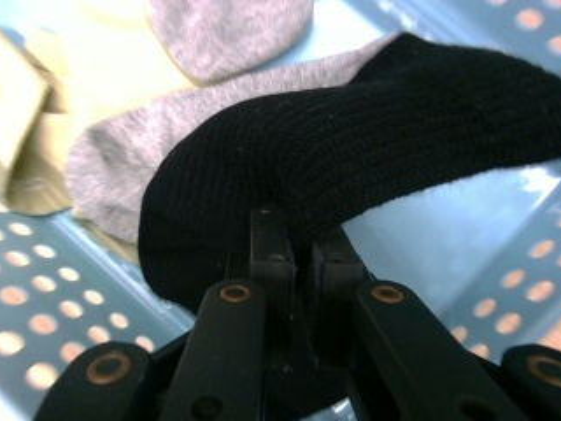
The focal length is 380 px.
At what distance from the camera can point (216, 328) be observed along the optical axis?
0.196 ft

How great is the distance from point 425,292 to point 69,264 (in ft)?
0.524

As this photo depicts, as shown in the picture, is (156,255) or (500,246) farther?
(500,246)

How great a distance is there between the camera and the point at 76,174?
0.488 ft

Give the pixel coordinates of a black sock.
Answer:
[376, 165]

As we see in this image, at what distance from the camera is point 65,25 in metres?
0.171

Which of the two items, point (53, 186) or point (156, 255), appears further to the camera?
point (53, 186)

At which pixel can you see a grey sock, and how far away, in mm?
(114, 165), 150 mm

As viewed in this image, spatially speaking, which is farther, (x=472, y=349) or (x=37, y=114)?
(x=37, y=114)

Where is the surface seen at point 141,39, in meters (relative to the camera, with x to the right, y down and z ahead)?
(-0.063, -0.077, 0.168)

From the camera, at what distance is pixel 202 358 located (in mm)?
54

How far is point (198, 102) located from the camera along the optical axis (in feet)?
0.522

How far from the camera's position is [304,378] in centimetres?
13.4

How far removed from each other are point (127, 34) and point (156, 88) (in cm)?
2.9

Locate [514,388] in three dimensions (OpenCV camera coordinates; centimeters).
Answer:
(3.3, 2.5, 5.6)

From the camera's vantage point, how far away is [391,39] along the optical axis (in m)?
0.140

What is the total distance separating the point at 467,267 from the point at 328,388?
0.083 meters

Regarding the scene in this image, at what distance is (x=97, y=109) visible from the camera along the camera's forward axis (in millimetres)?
169

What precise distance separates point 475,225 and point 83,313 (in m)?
0.169
